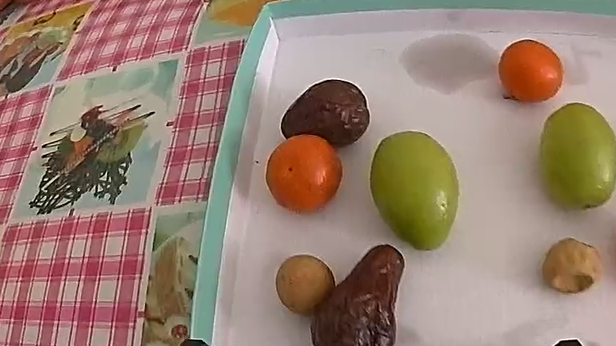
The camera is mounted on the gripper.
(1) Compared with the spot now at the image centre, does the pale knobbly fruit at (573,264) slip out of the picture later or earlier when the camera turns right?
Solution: later
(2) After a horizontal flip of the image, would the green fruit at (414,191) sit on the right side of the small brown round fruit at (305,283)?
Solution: no
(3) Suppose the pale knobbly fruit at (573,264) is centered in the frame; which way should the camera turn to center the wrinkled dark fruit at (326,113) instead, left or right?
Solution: left
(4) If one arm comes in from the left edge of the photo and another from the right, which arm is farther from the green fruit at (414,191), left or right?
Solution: left
